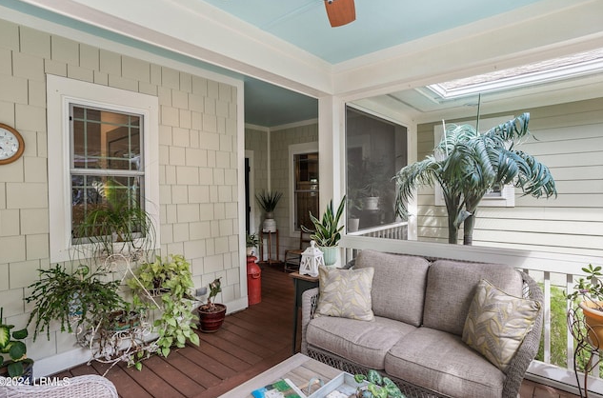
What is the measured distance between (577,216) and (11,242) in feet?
15.9

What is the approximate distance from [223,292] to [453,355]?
2830mm

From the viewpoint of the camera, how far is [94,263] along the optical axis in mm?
2960

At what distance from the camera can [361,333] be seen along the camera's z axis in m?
2.28

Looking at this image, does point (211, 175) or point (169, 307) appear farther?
point (211, 175)

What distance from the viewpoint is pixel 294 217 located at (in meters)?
6.75

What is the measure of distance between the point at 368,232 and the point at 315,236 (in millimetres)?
776

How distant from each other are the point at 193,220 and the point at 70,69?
71.8 inches

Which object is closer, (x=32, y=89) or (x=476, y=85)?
(x=32, y=89)

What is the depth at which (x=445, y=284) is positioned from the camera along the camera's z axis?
7.94 ft

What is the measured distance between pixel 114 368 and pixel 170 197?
5.44 ft

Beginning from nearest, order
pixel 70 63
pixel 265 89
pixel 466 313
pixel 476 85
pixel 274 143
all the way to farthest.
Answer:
pixel 466 313 < pixel 70 63 < pixel 476 85 < pixel 265 89 < pixel 274 143

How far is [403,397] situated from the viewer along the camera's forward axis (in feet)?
4.50

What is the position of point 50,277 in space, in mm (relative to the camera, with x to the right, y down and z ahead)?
(-2086, 652, 2657)

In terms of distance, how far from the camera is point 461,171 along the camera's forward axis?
2.95 meters

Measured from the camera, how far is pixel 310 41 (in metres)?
3.05

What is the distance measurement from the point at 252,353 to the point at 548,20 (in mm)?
3694

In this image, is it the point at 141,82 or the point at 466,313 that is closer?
the point at 466,313

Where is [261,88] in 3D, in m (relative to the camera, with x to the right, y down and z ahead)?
(-0.55, -1.54, 4.44)

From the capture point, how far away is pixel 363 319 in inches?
98.3

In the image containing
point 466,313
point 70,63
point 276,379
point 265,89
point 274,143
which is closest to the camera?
point 276,379

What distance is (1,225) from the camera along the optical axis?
2477 millimetres

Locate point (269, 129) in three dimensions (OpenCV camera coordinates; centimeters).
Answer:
(-71, -152, 698)
